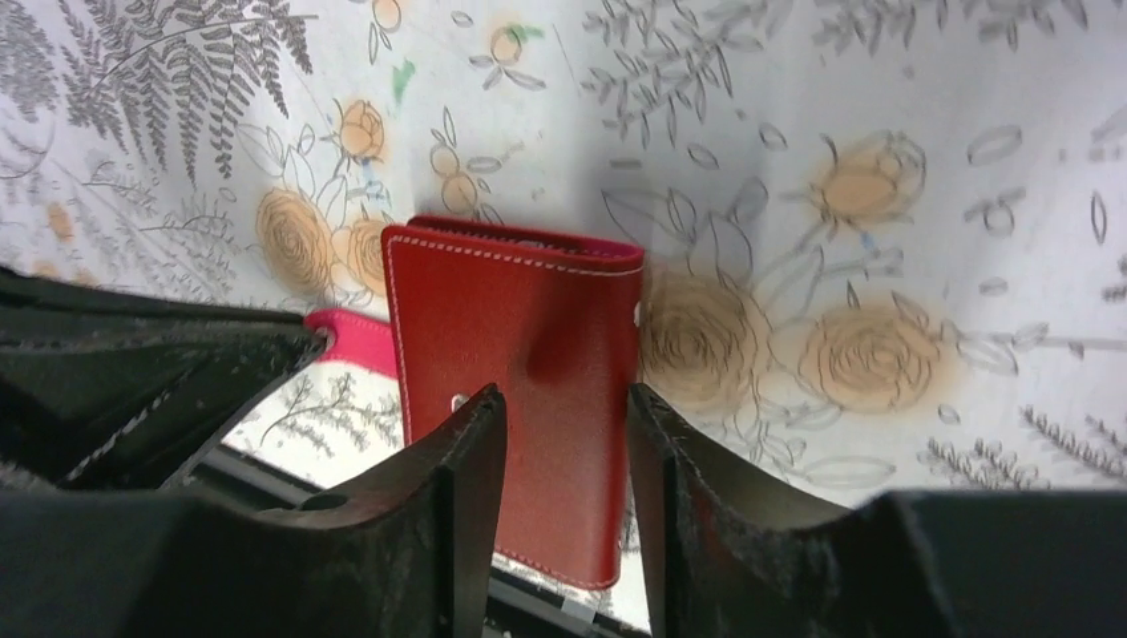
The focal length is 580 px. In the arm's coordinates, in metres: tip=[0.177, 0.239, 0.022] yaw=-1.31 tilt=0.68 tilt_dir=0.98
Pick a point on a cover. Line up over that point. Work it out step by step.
Cover: at (525, 339)
Where the gripper would land: (569, 392)
Gap right in the picture ≈ -0.013 m
Gap up in the picture ≈ 0.013 m
Picture right, in the arm's axes = (cos(yaw), sin(yaw)) = (cos(-1.31), sin(-1.31)) = (0.258, -0.966)
Picture up, in the arm's axes = (-sin(yaw), cos(yaw)) = (0.966, 0.258)
Move = gap right * picture right + gap up * picture up = -0.013 * (0.258, -0.966) + 0.013 * (0.966, 0.258) = (0.009, 0.016) m
New position = tip + move = (0.177, 0.239) + (0.009, 0.016) = (0.186, 0.255) m
Distance to move = sqrt(0.009^2 + 0.016^2) = 0.018 m
Lined up to begin with (within 0.02 m)? 0.018 < 0.02, so yes
